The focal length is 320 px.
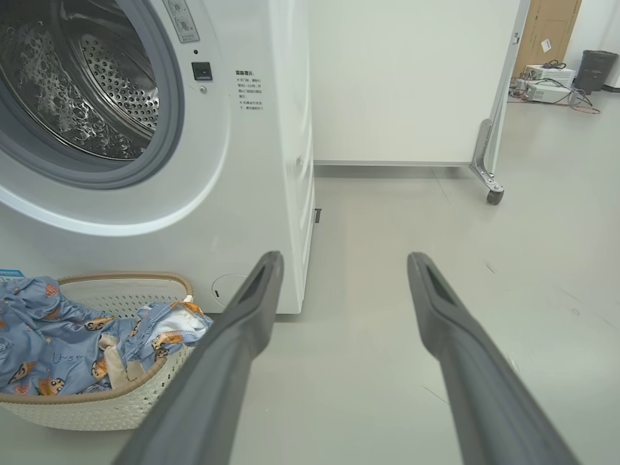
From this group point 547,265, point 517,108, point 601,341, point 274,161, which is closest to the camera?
point 274,161

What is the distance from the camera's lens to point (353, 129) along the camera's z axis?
3.547ft

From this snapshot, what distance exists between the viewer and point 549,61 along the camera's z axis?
2.577 metres

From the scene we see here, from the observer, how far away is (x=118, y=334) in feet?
1.803

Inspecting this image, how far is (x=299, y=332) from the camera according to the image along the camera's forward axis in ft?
2.076

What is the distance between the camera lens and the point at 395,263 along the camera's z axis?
797mm

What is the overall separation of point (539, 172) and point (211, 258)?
1300 mm

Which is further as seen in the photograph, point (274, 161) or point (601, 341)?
point (601, 341)

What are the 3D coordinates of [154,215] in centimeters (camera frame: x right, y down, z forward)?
(-24.8, -2.9, 52.8)

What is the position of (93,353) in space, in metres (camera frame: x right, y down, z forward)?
(-0.366, 0.204, 0.541)

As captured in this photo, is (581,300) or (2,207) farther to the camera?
(581,300)

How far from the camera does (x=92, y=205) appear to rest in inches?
20.72

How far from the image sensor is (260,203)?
0.483 meters

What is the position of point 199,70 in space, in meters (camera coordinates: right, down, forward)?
(-0.134, -0.198, 0.408)

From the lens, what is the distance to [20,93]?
53.9 centimetres

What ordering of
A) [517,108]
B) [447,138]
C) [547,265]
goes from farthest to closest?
1. [517,108]
2. [447,138]
3. [547,265]

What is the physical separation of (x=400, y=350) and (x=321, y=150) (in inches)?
29.89

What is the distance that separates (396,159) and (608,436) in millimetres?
926

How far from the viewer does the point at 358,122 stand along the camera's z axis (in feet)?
3.501

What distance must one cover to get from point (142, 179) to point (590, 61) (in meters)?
3.388

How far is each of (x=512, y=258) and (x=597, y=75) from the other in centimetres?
275.6

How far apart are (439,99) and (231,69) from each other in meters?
0.828

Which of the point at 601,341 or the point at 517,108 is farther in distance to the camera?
the point at 517,108
